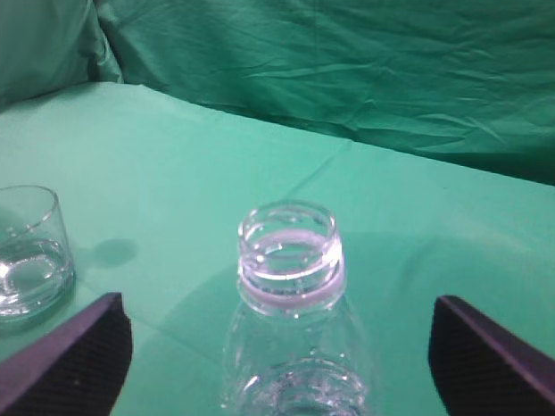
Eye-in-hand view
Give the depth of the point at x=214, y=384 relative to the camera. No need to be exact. 0.29 m
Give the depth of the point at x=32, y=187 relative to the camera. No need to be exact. 0.36 m
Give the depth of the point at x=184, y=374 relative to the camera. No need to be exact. 0.30 m
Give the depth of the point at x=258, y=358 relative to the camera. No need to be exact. 0.31 m
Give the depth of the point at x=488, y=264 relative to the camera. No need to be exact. 0.37 m
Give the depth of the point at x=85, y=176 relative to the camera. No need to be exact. 0.54 m
